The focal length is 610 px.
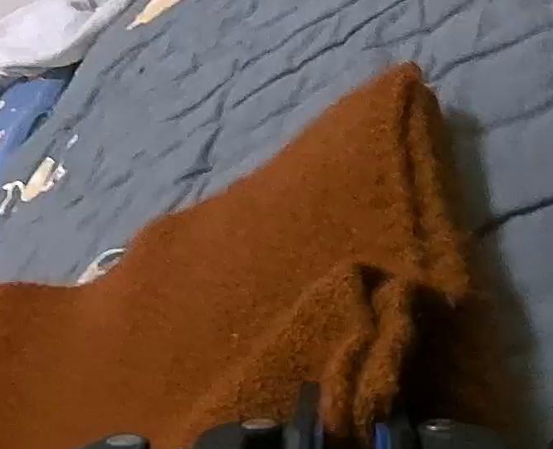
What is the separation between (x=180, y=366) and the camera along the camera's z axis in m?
0.225

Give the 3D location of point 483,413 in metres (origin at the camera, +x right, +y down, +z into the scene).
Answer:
(0.052, 0.048, 0.145)

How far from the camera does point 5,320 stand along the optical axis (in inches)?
12.55

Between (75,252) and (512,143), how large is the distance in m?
0.359

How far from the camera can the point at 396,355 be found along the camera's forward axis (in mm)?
136

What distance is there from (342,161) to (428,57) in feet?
0.406

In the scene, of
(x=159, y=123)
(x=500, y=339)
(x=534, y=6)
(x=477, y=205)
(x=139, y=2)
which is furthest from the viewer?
(x=139, y=2)

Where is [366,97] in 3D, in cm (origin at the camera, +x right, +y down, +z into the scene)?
(3.3, -4.8, 23.0)

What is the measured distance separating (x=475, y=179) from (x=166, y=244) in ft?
0.451

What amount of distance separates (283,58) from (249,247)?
236 millimetres

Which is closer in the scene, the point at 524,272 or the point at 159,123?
the point at 524,272

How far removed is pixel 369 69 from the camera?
0.341 m

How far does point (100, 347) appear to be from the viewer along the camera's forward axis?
0.880ft

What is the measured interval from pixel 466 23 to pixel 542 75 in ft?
0.266

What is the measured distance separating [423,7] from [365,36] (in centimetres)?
4.1

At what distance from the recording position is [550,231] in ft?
0.632

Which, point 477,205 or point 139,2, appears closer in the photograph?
point 477,205

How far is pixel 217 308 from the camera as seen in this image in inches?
8.98

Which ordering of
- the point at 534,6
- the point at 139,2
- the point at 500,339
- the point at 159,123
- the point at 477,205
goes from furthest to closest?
the point at 139,2 → the point at 159,123 → the point at 534,6 → the point at 477,205 → the point at 500,339

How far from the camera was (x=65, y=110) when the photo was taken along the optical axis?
0.808 m

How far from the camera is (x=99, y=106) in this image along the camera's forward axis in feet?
2.339

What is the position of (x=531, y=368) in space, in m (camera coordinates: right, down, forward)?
(0.075, 0.042, 0.169)
